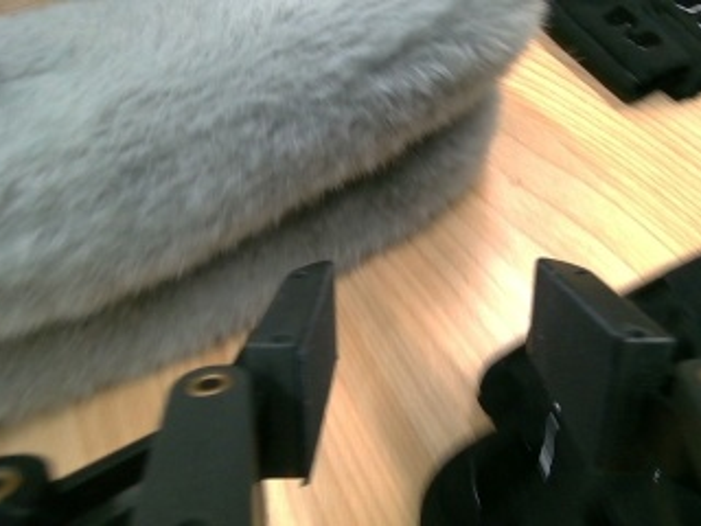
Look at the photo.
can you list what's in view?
there's a folded fuzzy grey cloth, a black object in the top right corner, and the black gripper jaws, all over light wood.

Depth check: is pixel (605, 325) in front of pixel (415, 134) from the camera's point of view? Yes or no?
Yes

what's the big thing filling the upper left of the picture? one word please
fabric

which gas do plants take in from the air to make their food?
carbon dioxide

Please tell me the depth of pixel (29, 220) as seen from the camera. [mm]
That's 112 millimeters.

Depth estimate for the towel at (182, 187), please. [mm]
Approximately 116 millimeters.

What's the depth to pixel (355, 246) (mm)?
151 millimeters or so.

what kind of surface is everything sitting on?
a light wooden surface

